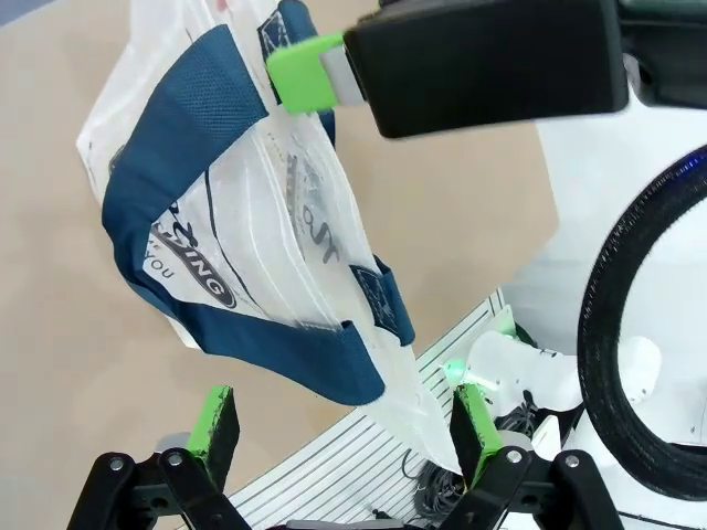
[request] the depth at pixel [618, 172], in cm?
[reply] about 103.2 cm
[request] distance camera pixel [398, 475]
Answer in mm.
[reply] about 754 mm
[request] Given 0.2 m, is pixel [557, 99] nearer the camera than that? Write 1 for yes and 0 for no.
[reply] 1
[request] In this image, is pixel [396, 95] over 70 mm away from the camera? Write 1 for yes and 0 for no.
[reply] 1
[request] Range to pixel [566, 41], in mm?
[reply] about 71 mm
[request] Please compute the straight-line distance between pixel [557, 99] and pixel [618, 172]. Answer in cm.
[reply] about 125.3 cm
